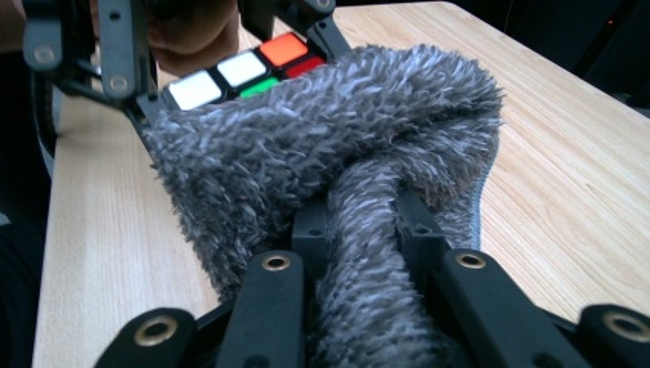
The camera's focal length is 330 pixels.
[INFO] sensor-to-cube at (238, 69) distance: 5.0 in
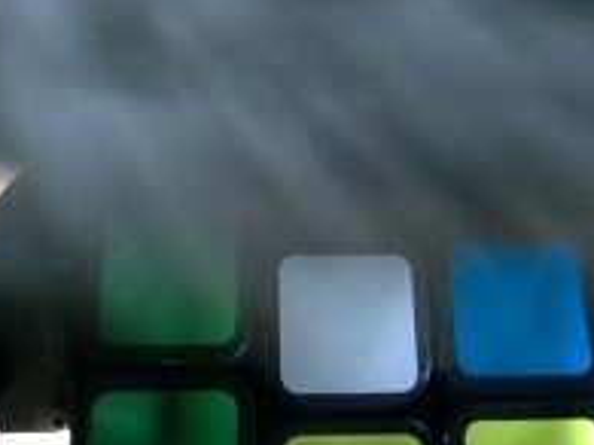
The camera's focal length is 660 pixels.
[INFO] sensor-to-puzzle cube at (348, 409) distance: 2.9 in
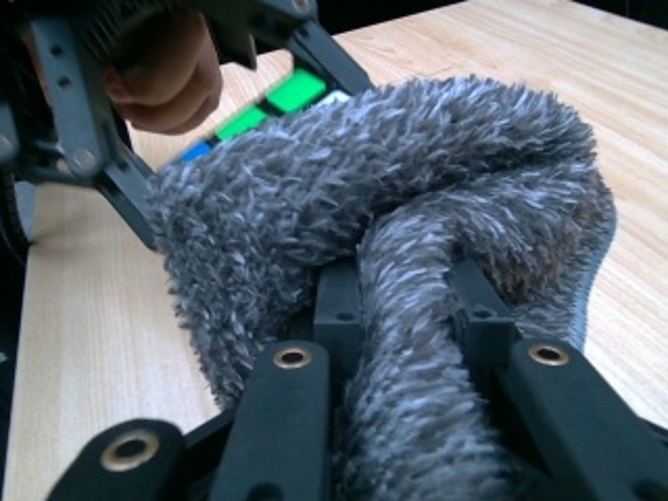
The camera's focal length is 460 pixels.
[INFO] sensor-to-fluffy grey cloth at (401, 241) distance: 3.5 in
